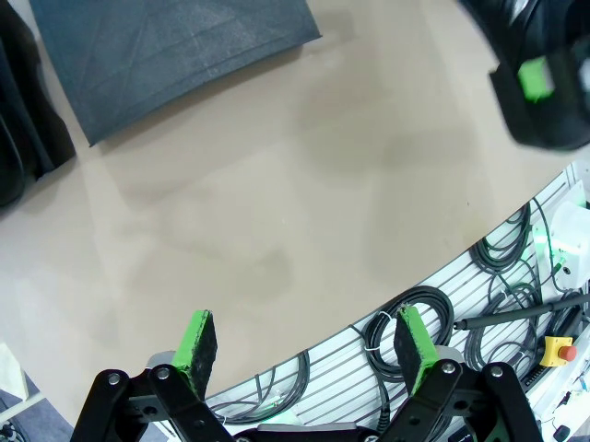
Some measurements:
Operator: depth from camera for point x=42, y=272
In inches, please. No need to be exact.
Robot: It's 11 inches away.
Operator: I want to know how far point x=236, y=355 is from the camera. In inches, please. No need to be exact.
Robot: Close to 13 inches.
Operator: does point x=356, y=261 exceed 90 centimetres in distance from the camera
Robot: No.
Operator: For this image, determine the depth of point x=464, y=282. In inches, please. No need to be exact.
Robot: Roughly 22 inches.
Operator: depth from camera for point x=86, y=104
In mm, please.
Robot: I'd estimate 216 millimetres.
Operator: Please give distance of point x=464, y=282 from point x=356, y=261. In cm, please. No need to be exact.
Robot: It's about 33 centimetres.
